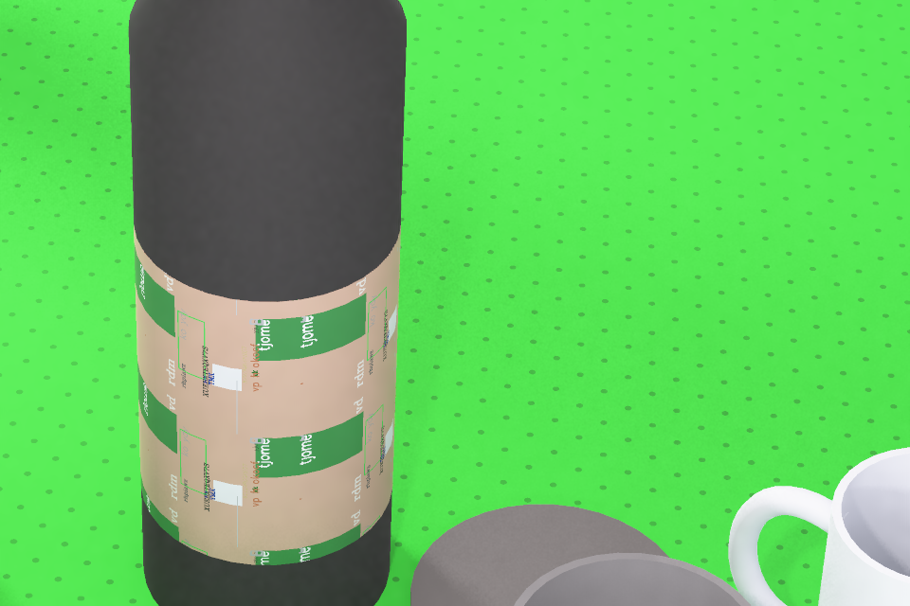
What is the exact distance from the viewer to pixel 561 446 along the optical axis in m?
1.314

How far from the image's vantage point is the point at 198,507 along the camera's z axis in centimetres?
119.0

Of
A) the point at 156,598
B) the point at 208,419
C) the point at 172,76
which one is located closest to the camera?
the point at 172,76

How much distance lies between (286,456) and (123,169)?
30.0cm

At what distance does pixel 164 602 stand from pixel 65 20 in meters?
0.373

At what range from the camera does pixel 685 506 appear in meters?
1.290

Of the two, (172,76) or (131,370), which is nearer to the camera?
(172,76)

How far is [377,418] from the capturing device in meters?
1.187

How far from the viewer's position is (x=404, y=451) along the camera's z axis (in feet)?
4.293

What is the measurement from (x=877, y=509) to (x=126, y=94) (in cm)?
43.6

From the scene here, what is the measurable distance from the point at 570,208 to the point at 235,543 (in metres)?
0.290

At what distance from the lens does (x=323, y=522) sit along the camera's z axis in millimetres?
1194

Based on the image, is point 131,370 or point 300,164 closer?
point 300,164

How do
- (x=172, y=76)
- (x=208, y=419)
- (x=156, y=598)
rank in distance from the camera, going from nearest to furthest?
(x=172, y=76)
(x=208, y=419)
(x=156, y=598)

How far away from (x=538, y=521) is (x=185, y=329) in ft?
0.621

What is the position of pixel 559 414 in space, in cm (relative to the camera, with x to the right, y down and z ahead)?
(4.0, 4.2, 132.8)

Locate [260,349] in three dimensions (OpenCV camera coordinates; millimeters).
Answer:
(-63, 15, 1140)

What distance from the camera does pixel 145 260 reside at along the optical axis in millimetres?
1146

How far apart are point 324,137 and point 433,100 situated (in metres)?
0.395

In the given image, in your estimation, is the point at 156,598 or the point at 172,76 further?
the point at 156,598

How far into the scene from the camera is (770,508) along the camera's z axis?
1179mm

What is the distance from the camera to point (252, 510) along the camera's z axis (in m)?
1.183

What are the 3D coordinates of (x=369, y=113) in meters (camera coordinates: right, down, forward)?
(-0.027, -0.059, 1.099)
